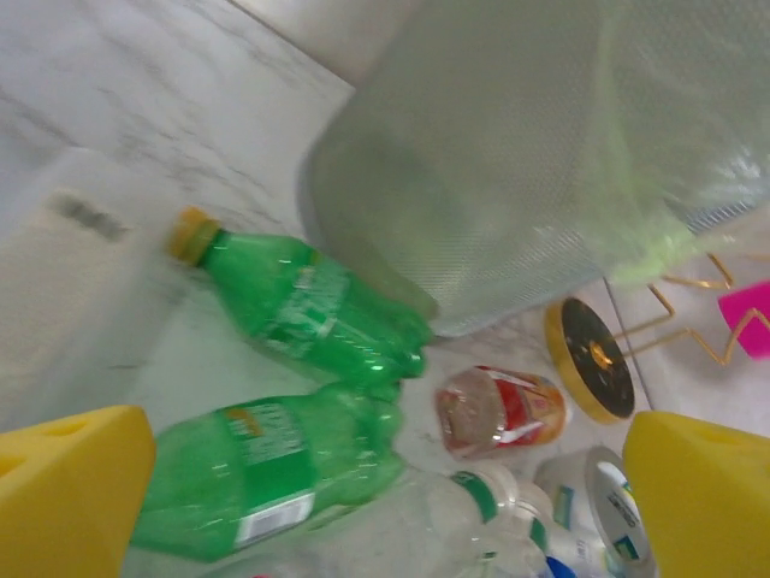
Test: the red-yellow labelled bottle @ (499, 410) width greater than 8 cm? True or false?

false

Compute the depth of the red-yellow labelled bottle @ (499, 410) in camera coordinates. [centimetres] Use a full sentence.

Measured from the camera, the red-yellow labelled bottle @ (499, 410) is 31.4 cm away.

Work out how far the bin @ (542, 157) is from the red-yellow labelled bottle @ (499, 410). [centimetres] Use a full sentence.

From the bin @ (542, 157) to the red-yellow labelled bottle @ (499, 410) it is 16.8 cm.

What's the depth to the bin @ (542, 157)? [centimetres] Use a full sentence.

Looking through the camera, the bin @ (542, 157) is about 23.2 cm away.

